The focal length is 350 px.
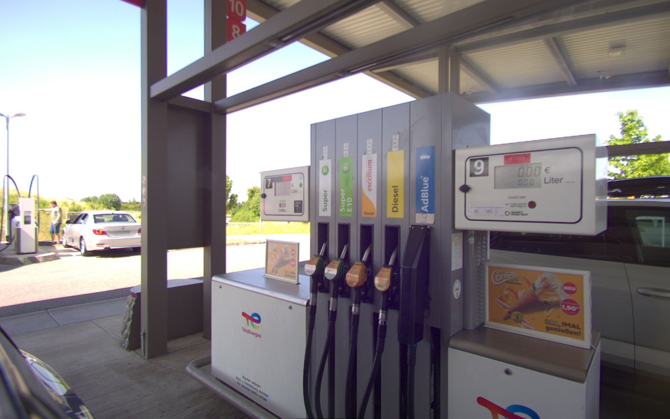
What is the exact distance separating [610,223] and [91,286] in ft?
27.0

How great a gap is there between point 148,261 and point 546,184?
11319 millimetres

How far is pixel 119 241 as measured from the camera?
11.4 metres

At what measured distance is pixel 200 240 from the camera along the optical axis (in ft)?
13.5

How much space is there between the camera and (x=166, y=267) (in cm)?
938

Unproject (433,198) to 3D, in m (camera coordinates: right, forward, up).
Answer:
(0.47, 1.58, 0.04)

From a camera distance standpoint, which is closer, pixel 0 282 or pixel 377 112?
pixel 377 112

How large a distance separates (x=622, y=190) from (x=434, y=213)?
2.05 feet

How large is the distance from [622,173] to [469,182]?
0.50m

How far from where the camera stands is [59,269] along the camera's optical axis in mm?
9193

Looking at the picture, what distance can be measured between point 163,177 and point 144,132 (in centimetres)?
47

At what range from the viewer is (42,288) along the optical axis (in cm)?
671

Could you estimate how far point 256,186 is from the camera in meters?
2.39

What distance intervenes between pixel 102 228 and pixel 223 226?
9277mm

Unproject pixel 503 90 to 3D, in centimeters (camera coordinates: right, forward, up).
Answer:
(73, 146, 48)

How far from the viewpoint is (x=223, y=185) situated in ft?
13.4

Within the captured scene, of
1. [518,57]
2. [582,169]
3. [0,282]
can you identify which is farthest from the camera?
[0,282]

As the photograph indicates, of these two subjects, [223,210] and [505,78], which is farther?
[223,210]

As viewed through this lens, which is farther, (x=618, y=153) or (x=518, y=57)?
(x=518, y=57)

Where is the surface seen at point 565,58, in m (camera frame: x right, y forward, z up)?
(0.88, 1.30, 0.54)

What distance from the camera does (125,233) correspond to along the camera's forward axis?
37.9 feet

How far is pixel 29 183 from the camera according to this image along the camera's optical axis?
11.8 meters

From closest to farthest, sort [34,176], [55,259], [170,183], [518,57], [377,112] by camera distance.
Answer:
[518,57] → [377,112] → [170,183] → [55,259] → [34,176]
